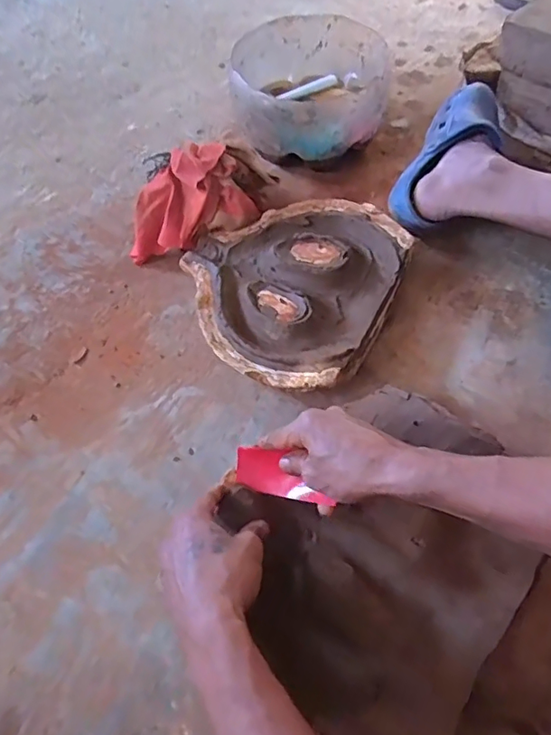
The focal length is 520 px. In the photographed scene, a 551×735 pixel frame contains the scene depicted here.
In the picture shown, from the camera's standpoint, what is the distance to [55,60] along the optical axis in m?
1.011

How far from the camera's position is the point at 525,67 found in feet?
2.558

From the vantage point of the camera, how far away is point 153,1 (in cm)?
112.2

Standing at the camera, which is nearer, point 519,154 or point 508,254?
point 508,254

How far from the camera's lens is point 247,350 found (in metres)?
0.579

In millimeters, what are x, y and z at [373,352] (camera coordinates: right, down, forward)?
(118, -18, 627)

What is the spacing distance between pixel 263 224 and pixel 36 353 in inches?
13.18

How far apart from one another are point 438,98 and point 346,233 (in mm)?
427

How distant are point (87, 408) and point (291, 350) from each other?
0.824ft

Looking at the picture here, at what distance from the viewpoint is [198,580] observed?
0.365 meters

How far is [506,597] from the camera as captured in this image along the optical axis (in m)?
0.446

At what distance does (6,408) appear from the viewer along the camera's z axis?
61.7cm

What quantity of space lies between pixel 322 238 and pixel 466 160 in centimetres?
20.8

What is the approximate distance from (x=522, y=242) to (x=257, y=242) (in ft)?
1.171

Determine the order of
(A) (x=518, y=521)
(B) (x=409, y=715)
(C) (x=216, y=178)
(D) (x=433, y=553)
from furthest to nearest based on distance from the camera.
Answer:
(C) (x=216, y=178) → (D) (x=433, y=553) → (B) (x=409, y=715) → (A) (x=518, y=521)

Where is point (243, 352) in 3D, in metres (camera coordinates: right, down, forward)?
(-0.036, -0.017, 0.579)

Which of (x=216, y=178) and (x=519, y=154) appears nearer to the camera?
(x=216, y=178)

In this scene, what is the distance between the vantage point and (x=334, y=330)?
591 mm

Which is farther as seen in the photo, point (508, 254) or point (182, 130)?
point (182, 130)

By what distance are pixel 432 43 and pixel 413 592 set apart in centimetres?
97.2

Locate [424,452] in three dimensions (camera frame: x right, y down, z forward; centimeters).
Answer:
(11.2, 6.4, 38.8)

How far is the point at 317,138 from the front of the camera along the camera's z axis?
734 millimetres

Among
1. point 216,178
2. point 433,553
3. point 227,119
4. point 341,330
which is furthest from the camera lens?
point 227,119
